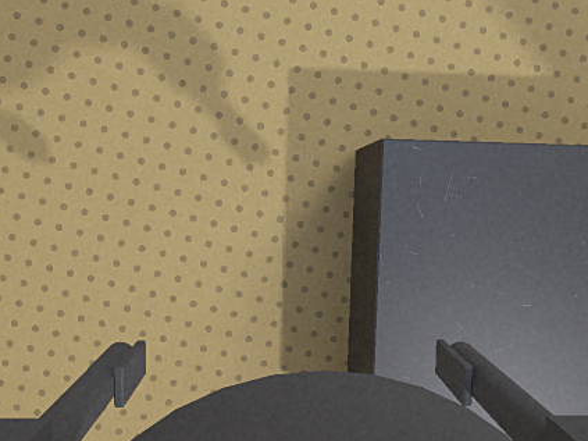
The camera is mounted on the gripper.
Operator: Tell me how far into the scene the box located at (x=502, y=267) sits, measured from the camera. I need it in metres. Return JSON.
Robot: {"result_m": 0.197}
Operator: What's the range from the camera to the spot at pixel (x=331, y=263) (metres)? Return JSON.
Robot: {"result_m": 0.257}
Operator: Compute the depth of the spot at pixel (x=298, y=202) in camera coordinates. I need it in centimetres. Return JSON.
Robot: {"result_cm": 25.5}
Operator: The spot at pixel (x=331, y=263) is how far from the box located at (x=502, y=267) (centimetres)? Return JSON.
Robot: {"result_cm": 8.7}
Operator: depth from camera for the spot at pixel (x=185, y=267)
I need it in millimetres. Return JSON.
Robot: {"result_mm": 254}
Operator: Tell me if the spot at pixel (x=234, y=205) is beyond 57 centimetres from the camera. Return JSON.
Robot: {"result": false}
